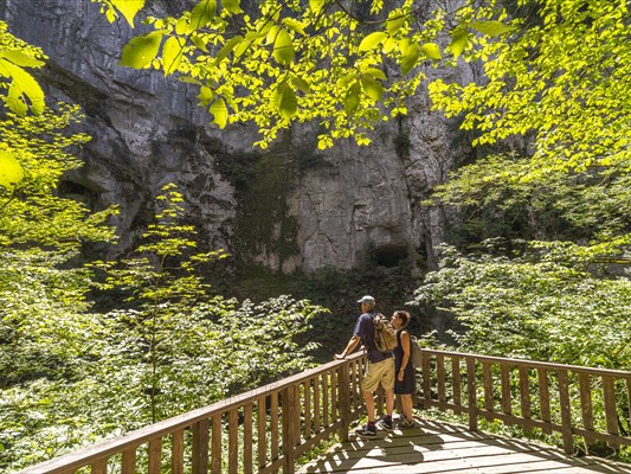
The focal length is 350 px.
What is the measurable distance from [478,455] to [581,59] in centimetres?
391

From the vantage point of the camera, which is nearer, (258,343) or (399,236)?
(258,343)

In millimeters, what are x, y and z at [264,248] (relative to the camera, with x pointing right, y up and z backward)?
(-2512, -545, -17258)

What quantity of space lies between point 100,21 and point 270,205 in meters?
10.9

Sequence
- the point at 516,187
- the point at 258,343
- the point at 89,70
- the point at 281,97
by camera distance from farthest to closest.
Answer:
the point at 89,70 > the point at 516,187 > the point at 258,343 > the point at 281,97

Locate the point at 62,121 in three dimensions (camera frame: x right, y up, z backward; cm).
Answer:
(-379, 173, -514)

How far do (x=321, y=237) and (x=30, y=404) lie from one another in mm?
14042

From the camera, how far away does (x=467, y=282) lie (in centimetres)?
621

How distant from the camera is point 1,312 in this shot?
142 inches

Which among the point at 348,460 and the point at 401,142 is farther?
the point at 401,142

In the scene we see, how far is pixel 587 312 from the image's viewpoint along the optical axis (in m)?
4.38

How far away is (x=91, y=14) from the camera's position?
15.0 metres

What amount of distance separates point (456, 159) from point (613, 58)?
458 inches

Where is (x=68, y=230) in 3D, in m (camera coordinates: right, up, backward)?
(-3.79, 0.10, -5.26)

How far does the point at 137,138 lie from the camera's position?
15.9 metres

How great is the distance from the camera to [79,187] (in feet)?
49.3

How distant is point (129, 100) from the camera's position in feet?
51.6

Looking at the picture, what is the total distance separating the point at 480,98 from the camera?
4.12 metres

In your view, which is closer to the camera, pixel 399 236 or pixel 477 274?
pixel 477 274

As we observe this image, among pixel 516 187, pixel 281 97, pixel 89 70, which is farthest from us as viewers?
pixel 89 70

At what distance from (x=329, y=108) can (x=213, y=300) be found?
2949 mm

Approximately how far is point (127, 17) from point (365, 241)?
1592 cm

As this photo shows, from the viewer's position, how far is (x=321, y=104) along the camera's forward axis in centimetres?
339
